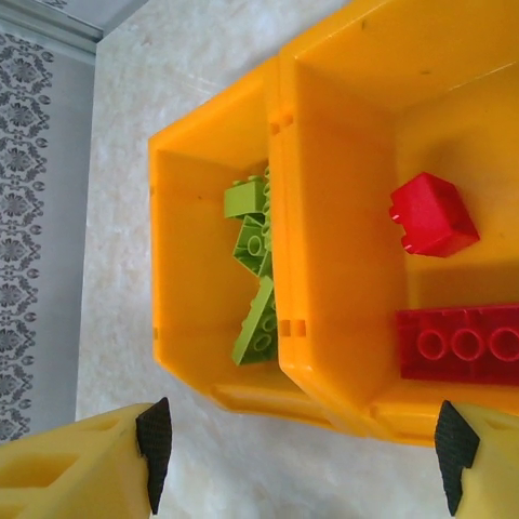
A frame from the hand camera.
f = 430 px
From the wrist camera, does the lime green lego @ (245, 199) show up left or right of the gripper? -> Left
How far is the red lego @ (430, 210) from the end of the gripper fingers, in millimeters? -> 120 mm
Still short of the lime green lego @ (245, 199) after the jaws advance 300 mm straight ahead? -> No
